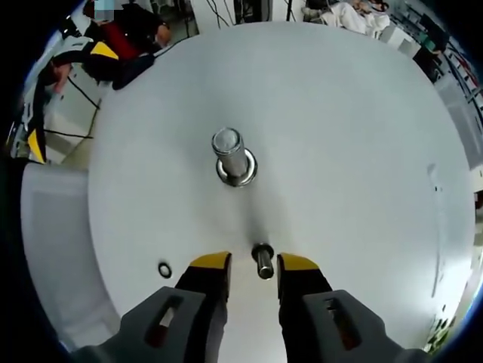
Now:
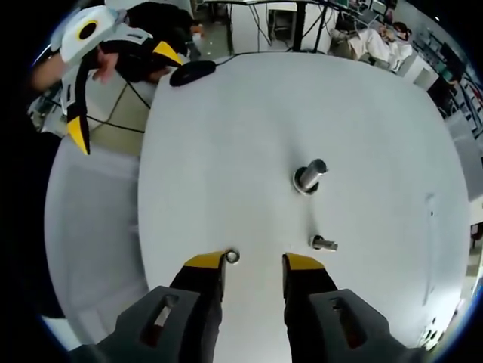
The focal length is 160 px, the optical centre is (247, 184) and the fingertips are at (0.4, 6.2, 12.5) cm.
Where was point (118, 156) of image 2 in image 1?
[69, 174]
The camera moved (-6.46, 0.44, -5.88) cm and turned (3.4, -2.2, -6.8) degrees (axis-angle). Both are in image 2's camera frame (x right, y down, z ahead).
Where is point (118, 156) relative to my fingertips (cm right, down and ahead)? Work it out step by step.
In image 1: (69, 174)
Lens distortion: too large to triangulate
Depth: about 21.0 cm
Right of the camera: about -22.5 cm
Down from the camera: about -4.9 cm
From the fingertips = (right, down, depth) - fingertips = (-22.5, -4.9, 21.0) - (0.4, 6.2, 12.5) = (-22.9, -11.1, 8.5) cm
Between the fingers? no
